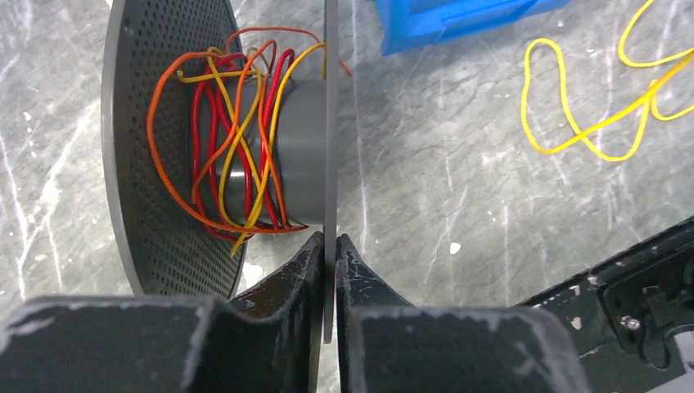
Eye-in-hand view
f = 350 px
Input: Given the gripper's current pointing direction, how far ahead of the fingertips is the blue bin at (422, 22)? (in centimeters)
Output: 16.7
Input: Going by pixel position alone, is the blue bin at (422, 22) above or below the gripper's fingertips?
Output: above
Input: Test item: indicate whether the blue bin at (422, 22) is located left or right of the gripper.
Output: right
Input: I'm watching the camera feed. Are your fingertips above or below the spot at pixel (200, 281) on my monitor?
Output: above
